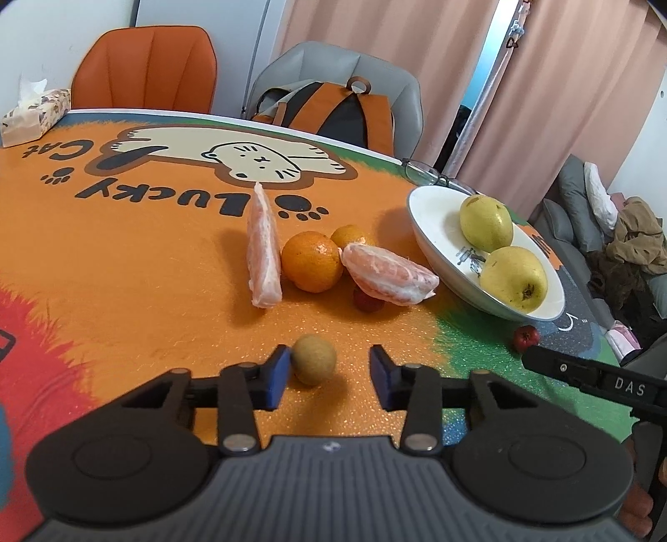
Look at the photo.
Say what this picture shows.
A black gripper with blue fingertips reaches toward a small round brown fruit on a colorful table with other fruit and a white bowl on it.
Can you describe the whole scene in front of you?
A table with a bright orange cover, printed with a cartoon animal and the words "Lucky Dog", holds orange citrus fruit, pale pink peeled segments, small red fruits and a white bowl with two yellow-green fruits. Your black gripper is in the foreground with its blue fingertips on either side of a small brown fruit. Behind the table are an orange chair, a grey chair with a black and orange-brown bag, pink curtains and a grey sofa with clothes on it.
If you stretched a string from the backpack at (329,111) straight to the small brown longan at (313,359), how long would it be? Answer in cm.
67.2 cm
I need the depth offset of the backpack at (329,111) relative to the red hawthorn fruit at (367,300), please. Answer in cm.
45.0 cm
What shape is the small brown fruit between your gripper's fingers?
Round, like a small ball
